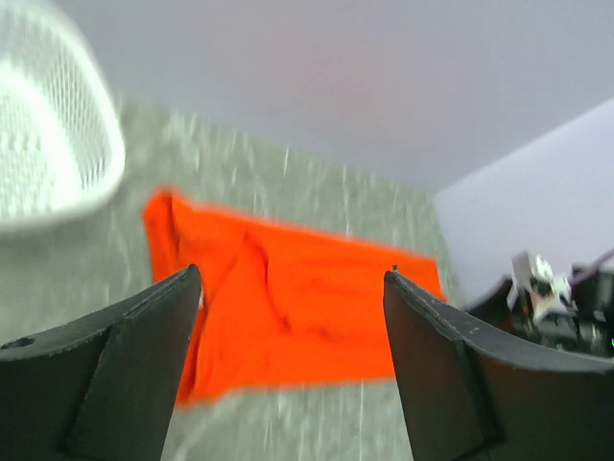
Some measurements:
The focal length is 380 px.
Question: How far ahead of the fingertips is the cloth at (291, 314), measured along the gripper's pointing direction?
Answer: roughly 16.2 centimetres

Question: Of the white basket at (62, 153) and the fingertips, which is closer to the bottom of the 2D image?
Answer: the fingertips

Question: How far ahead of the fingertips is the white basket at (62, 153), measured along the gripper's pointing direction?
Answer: roughly 23.9 centimetres

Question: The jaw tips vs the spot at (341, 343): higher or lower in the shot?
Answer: higher

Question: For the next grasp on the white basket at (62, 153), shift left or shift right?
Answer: left

